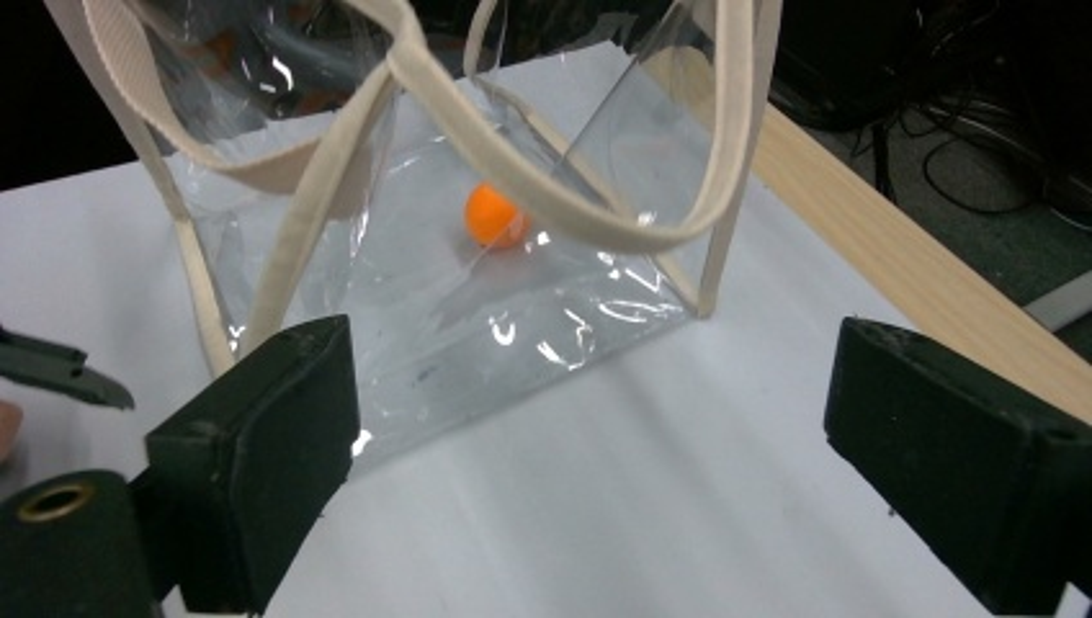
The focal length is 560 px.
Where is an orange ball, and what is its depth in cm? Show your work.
Location: (498, 225)
Edges: (467, 201), (518, 241)
Size in pixels = sqrt((518 - 467)^2 + (241 - 201)^2) = 65 px
Physical size: about 3.9 cm
Depth = focal length * physical size / size in pixels = 560 * 3.9 / 65 = 33.6 cm
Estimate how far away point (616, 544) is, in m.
0.247
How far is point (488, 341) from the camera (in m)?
0.305
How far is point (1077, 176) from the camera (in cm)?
136.6
